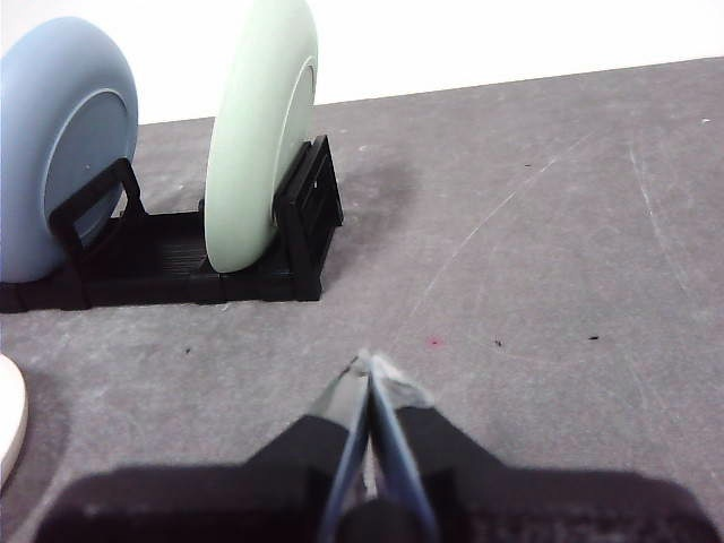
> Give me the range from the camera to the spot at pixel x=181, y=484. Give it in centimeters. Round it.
5 cm
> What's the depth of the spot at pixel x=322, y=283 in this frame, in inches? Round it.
15 in
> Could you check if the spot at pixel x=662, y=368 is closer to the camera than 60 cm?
yes
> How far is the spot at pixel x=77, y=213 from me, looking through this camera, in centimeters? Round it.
37 cm
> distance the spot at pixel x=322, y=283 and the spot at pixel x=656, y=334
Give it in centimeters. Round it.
22 cm
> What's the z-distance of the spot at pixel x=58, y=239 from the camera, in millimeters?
361 mm
